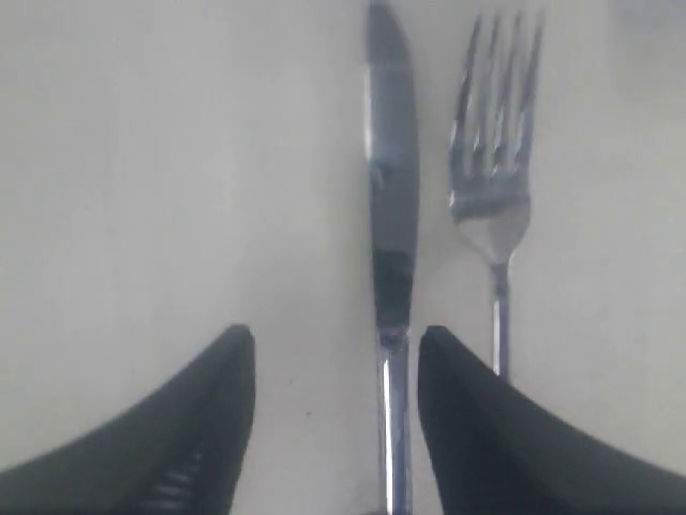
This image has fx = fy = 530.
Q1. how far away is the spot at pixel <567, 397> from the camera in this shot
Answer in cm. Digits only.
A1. 18.9

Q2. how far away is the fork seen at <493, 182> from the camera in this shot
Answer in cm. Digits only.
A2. 17.6

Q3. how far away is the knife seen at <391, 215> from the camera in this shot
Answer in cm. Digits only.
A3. 18.0

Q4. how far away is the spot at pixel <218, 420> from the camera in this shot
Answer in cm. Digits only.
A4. 8.8

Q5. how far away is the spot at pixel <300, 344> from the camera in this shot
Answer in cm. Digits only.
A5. 18.4

